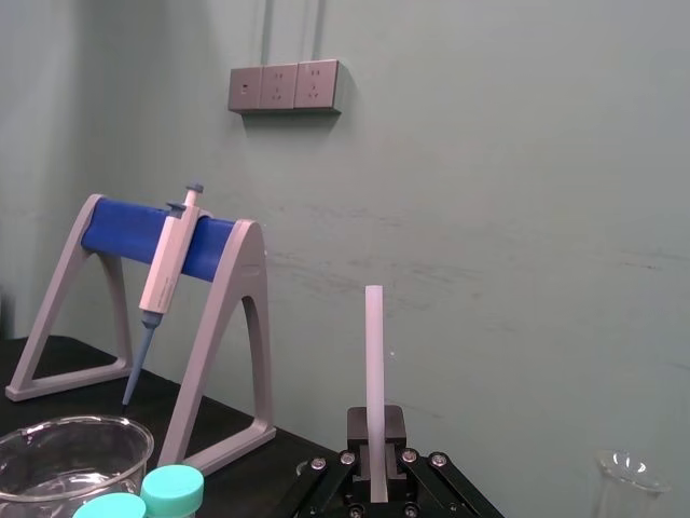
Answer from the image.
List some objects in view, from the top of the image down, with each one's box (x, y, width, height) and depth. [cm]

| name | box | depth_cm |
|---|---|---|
| wall power socket | [229, 59, 118, 55] | 79.2 |
| pipette | [122, 185, 82, 229] | 45.3 |
| glass beaker | [0, 415, 153, 103] | 28.7 |
| glass beaker | [592, 450, 79, 68] | 27.0 |

